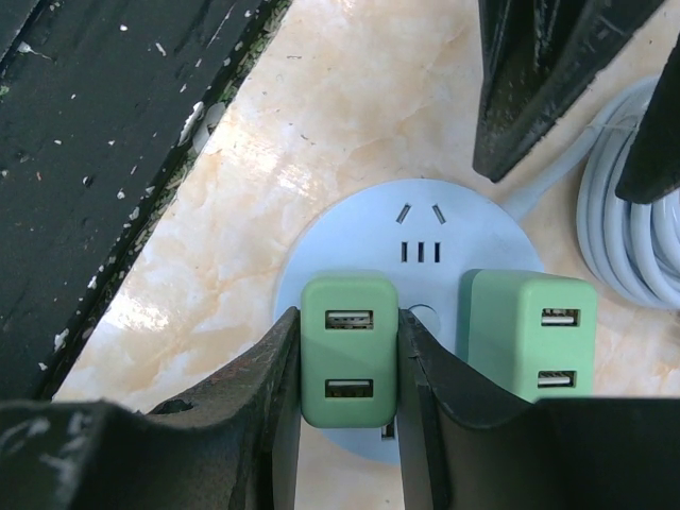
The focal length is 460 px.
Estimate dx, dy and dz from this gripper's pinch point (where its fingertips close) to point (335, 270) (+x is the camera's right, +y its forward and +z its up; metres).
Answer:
(-0.006, 0.020, 0.016)

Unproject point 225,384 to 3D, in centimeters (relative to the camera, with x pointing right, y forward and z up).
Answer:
(-2.2, 8.8, -2.5)

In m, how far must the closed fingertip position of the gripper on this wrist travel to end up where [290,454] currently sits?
0.047

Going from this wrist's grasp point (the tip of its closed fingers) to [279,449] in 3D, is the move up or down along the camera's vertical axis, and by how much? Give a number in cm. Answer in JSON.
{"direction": "down", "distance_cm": 1.9}

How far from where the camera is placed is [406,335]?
0.118m

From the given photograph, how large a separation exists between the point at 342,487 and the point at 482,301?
11.2cm

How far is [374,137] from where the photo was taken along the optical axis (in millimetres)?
194

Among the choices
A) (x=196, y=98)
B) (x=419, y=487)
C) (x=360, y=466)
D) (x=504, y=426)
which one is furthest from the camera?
(x=360, y=466)

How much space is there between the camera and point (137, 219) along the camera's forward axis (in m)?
0.178

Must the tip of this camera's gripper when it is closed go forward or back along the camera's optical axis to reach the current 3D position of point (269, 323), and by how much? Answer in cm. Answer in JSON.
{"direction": "forward", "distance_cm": 4.2}

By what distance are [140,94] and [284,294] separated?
9.2 centimetres

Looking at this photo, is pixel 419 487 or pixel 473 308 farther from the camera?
pixel 473 308

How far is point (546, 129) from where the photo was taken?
0.111 m

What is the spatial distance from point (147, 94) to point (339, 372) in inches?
5.06

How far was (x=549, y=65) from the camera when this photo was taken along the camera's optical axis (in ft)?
0.328

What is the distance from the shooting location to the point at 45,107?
0.552 ft

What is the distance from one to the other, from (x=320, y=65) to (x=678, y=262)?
0.168 metres

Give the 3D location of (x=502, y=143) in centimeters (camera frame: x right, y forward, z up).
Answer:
(4.3, 12.0, 2.9)

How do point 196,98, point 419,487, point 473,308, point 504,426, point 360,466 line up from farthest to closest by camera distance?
point 360,466 > point 196,98 > point 473,308 > point 419,487 > point 504,426

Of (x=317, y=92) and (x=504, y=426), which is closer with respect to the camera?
(x=504, y=426)

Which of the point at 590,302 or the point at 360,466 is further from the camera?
the point at 360,466

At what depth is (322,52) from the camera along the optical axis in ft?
0.615

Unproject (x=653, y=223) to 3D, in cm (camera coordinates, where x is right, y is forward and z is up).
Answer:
(13.0, 18.2, 1.3)

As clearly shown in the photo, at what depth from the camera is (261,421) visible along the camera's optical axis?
0.081m

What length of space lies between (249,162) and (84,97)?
0.202 ft

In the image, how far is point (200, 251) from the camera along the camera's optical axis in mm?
184

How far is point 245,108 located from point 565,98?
12.3 centimetres
